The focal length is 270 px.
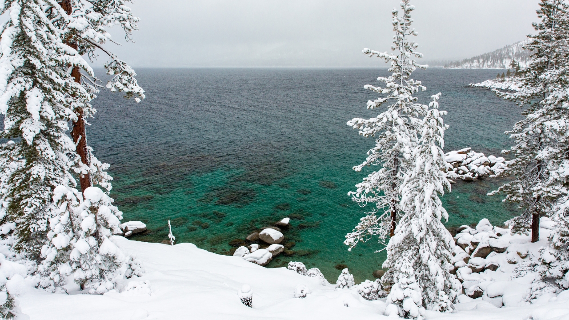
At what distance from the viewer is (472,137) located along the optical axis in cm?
6141

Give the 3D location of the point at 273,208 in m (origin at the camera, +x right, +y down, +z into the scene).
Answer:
(-1.49, 6.62, 37.38)

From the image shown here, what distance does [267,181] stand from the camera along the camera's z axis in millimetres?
44219

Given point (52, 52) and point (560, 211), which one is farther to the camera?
point (560, 211)

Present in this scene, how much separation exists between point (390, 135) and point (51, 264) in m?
18.0

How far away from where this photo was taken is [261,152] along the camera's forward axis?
185ft

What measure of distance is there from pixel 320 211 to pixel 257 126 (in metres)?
42.7

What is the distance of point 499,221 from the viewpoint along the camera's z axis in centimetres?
3262

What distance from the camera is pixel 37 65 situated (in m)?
11.5

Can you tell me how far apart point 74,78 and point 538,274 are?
27.3 m

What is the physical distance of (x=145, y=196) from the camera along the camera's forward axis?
128 feet

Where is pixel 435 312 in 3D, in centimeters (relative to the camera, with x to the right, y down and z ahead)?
(707, 711, 1272)

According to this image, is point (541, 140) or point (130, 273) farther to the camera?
point (541, 140)

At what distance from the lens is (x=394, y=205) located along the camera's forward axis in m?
18.2

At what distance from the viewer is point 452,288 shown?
13938 millimetres

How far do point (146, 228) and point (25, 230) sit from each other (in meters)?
21.1

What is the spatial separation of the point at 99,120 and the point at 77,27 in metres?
77.7

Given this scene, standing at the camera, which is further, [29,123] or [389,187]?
[389,187]

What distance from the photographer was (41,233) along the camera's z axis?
41.7ft

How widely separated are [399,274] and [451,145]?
5342 cm

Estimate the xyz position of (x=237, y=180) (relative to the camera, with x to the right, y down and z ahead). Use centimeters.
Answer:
(-774, 338, 4453)

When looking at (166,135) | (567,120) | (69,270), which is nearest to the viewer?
(69,270)

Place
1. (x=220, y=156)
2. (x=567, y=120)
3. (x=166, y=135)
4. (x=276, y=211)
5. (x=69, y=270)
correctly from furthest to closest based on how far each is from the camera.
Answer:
(x=166, y=135), (x=220, y=156), (x=276, y=211), (x=567, y=120), (x=69, y=270)
